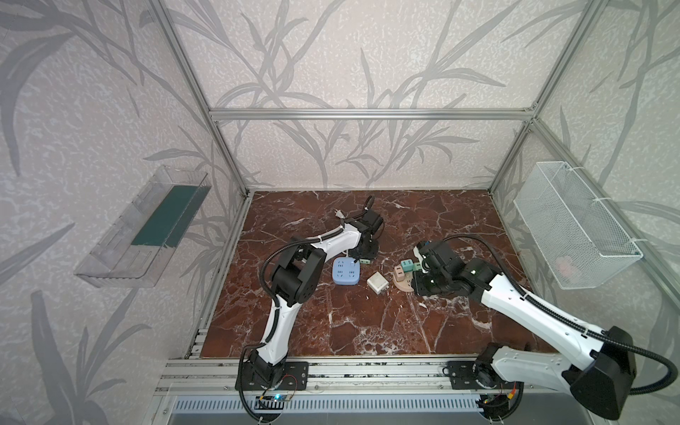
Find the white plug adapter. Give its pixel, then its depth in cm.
(377, 281), 91.5 cm
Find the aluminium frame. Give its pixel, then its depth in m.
(301, 377), 0.744 m
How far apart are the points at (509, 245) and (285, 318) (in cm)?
91.3
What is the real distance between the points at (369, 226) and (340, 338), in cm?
36.6
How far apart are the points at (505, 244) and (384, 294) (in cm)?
54.9
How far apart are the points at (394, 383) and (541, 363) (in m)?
0.388
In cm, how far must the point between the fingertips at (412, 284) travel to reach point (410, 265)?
12.0
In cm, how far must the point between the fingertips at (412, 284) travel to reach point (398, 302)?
14.2
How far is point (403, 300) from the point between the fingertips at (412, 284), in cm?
14.2
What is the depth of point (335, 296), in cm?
91.2
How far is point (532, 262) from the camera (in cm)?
101.9
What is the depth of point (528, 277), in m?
1.011
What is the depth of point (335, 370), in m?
0.773
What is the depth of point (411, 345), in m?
0.813
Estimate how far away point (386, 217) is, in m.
1.141
